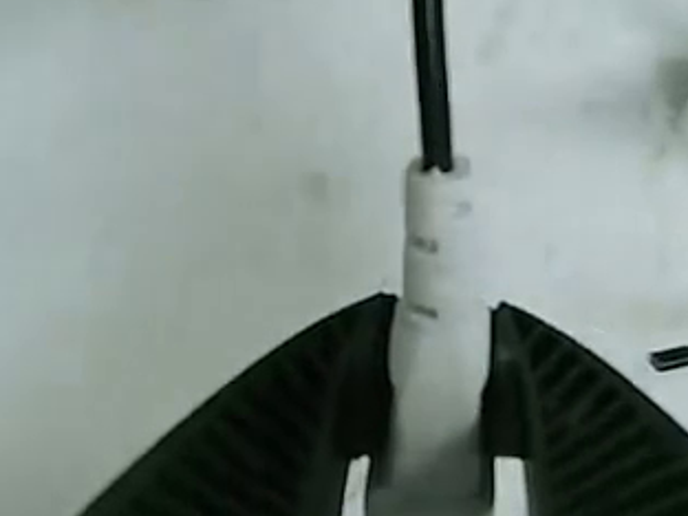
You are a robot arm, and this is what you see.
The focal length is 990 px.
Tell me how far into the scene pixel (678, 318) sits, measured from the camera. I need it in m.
0.241 m
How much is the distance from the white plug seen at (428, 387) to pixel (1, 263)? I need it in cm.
16.9 cm
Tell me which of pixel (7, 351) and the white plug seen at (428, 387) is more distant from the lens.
pixel (7, 351)
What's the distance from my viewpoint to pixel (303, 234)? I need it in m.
0.258 m
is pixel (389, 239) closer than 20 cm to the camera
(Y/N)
N
